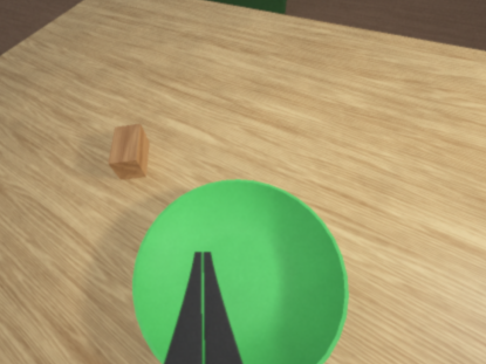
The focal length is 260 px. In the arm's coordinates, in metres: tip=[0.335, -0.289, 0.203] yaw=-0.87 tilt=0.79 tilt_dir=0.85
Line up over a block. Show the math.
Block: at (129, 152)
Where the gripper would land if it went straight down: (224, 303)
Offset right in the picture ≈ -0.109 m
Offset up in the picture ≈ 0.173 m
Picture right, in the arm's axes = (cos(yaw), sin(yaw)) = (cos(-0.87), sin(-0.87)) = (0.645, -0.764)
Picture up, in the arm's axes = (-sin(yaw), cos(yaw)) = (0.764, 0.645)
Move = offset right × picture right + offset up × picture up = -0.109 × (0.645, -0.764) + 0.173 × (0.764, 0.645) = (0.062, 0.195) m
New position = tip + move = (0.335, -0.289) + (0.062, 0.195) = (0.397, -0.094) m
Length of the move = √(0.062² + 0.195²) = 0.205 m
Lined up already (within 0.02 m)? 0.205 ≥ 0.02, so no
